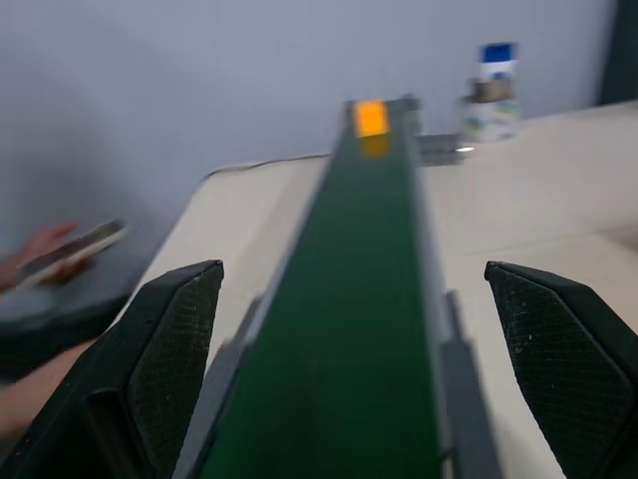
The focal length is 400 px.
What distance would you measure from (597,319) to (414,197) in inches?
8.08

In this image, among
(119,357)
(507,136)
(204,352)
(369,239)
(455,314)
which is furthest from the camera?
(507,136)

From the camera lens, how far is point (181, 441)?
2.95 inches

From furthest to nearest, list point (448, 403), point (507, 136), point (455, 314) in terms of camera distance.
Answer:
point (507, 136)
point (455, 314)
point (448, 403)

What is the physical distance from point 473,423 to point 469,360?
3.0cm

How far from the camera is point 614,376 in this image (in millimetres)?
60

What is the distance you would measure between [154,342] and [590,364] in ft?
0.239

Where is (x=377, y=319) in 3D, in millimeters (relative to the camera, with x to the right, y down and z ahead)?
(24, 32, 162)

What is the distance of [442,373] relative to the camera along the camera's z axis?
0.149 m

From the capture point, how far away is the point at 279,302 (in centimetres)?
19.0

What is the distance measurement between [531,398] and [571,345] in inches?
0.76

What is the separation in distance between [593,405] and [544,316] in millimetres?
19

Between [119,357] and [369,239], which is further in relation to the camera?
[369,239]

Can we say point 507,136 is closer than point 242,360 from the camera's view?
No

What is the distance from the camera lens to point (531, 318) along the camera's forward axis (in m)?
0.084

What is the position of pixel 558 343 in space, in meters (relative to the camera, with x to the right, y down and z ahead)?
(0.046, 0.019, 0.074)

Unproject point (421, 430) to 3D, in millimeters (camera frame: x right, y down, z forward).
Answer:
(31, 57, 118)

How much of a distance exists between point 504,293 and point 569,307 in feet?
0.080

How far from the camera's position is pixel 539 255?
32.5 cm

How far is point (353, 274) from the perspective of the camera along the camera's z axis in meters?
0.196

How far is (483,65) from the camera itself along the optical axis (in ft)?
1.857

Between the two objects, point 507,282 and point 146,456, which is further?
point 507,282

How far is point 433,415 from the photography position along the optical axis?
0.415ft
